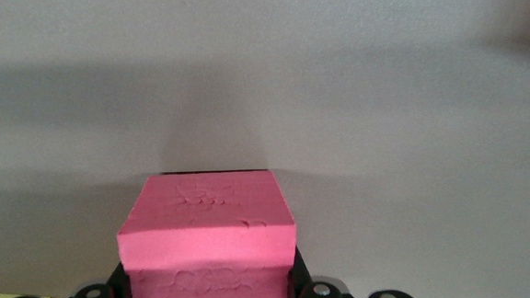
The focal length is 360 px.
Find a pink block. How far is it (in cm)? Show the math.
Pixel: (205, 239)
Opposite edges: (121, 259), (294, 257)
Size in the image = sqrt((294 - 121)^2 + (259 - 257)^2) = 173 px
Actual size ≈ 6.0 cm
Distance = focal length * actual size / size in the image = 360 * 6.0 / 173 = 12.5 cm
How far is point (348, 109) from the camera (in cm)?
17.4
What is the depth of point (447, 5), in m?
0.161
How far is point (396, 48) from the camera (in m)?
0.166
